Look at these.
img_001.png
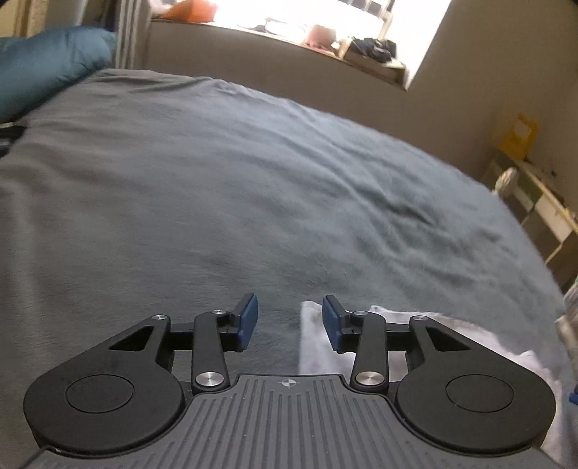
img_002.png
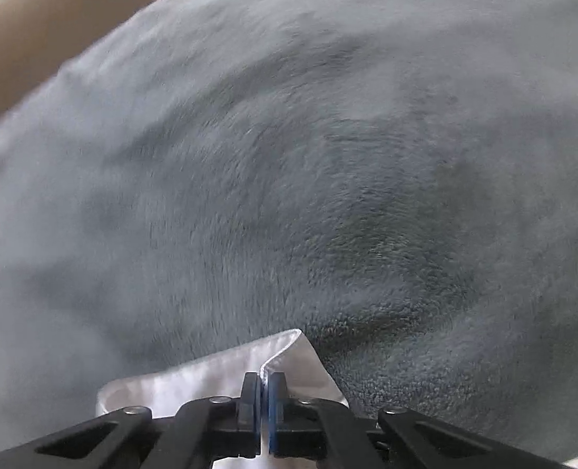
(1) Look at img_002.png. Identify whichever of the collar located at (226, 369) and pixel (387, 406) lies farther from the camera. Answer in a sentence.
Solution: The collar located at (226, 369) is further.
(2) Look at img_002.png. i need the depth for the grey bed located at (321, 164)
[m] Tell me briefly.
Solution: Looks like 0.208 meters.
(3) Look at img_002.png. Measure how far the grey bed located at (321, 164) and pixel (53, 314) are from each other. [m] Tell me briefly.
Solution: Around 0.216 meters, point to point.
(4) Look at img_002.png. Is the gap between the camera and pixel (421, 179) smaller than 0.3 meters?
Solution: yes
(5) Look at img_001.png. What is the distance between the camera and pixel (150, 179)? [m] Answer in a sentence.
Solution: It's roughly 0.272 meters from the lens.
